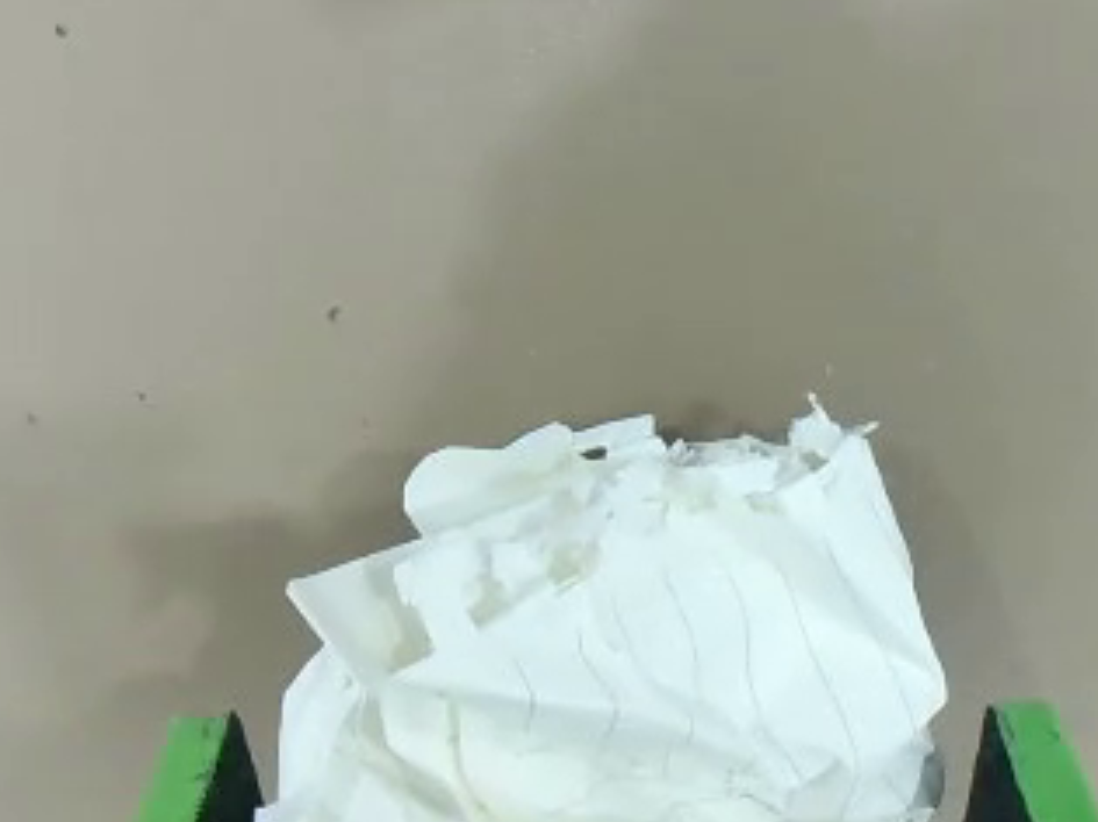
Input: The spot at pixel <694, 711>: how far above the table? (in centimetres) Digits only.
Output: 3.7
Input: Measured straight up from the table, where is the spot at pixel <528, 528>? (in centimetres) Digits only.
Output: 2.4
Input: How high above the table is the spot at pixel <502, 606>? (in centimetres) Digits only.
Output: 3.0
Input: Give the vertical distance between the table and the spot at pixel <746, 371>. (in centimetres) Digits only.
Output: 0.0
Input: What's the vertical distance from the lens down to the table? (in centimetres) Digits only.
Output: 13.1
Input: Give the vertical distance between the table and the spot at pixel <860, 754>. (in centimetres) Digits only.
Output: 3.7
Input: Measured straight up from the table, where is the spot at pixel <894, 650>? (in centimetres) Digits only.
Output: 3.1
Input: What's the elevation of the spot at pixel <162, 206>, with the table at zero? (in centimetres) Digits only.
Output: 0.0
